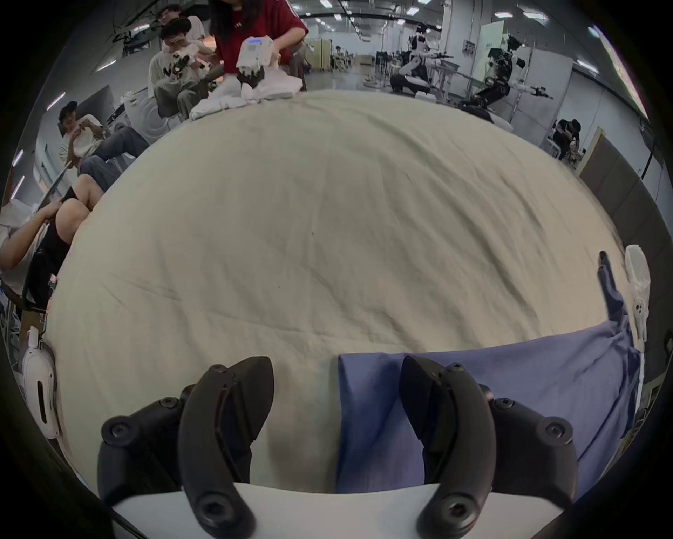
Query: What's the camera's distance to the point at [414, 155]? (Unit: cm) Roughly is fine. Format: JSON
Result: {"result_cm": 22}
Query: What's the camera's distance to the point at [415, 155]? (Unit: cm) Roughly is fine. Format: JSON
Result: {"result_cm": 22}
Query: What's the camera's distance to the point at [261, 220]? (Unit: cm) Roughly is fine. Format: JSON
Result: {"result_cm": 16}
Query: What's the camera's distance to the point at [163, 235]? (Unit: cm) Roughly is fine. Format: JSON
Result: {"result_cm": 16}
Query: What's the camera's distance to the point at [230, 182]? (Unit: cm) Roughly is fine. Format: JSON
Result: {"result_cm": 20}
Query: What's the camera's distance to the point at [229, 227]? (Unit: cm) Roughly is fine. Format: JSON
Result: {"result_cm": 16}
